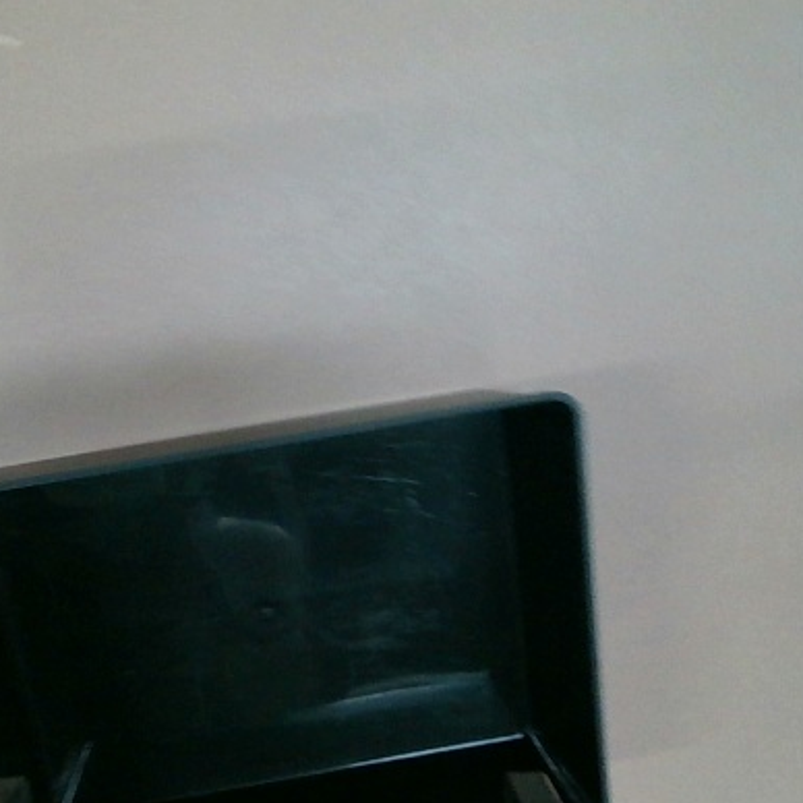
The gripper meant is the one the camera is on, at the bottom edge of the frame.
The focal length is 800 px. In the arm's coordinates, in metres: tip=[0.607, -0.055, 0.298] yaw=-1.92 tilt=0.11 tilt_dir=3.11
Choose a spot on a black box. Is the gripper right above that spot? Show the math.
Black box: at (563, 597)
Going straight down, the gripper lands at: (278, 491)
Offset right in the image ≈ 0.147 m
Offset up in the image ≈ -0.050 m
Image right, in the arm's axes = (cos(yaw), sin(yaw)) = (cos(-1.92), sin(-1.92)) = (-0.342, -0.940)
Image up, in the arm's axes = (-sin(yaw), cos(yaw)) = (0.940, -0.342)
Move = offset right × image right + offset up × image up = 0.147 × (-0.342, -0.940) + (-0.050) × (0.940, -0.342) = (-0.097, -0.121) m
Target = tip + move = (0.607, -0.055) + (-0.097, -0.121) = (0.510, -0.176) m
Distance to move = √((-0.097)² + (-0.121)²) = 0.155 m
Lined up (within 0.02 m)? 0.155 ≥ 0.02, so no
